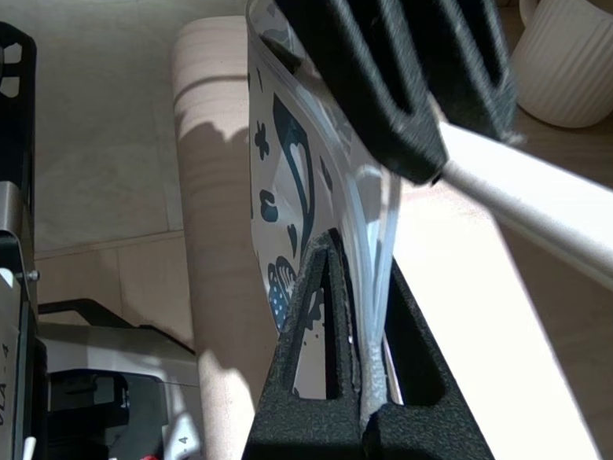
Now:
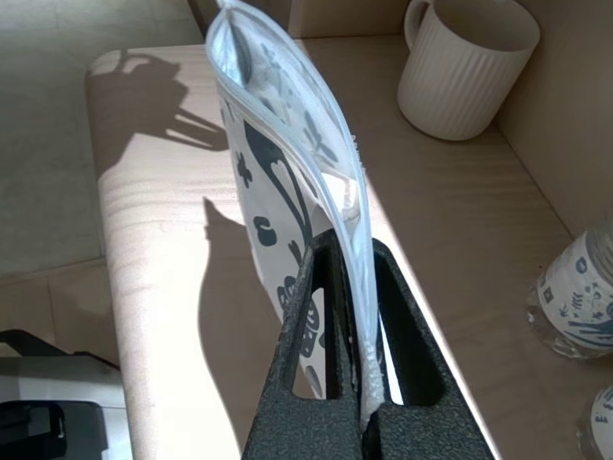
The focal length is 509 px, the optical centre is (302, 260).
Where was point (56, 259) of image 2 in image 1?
[125, 230]
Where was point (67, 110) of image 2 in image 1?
[143, 83]
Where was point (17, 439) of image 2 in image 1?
[83, 406]
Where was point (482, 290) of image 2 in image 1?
[600, 301]
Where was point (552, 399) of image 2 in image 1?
out of view
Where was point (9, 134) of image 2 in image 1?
[86, 105]
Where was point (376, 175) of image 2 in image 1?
hidden
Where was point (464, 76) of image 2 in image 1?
[595, 54]
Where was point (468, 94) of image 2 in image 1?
[596, 75]
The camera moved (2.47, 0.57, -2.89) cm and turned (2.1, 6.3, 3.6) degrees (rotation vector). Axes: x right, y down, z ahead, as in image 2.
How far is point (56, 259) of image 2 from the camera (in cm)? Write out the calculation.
In image 1: (125, 230)
Lens distortion: small
With the camera's turn undone = (125, 230) rotated by (-2.1, -6.3, -3.6) degrees = (59, 261)
Shift in x = 59 − 56 = 3 px, too small to triangulate
Depth ≈ 118.8 cm
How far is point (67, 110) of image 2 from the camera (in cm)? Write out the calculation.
In image 1: (143, 83)
Lens distortion: small
With the camera's turn undone = (143, 83) rotated by (-2.1, -6.3, -3.6) degrees = (71, 109)
Shift in x = 71 − 67 = 4 px, too small to triangulate
Depth ≈ 145.2 cm
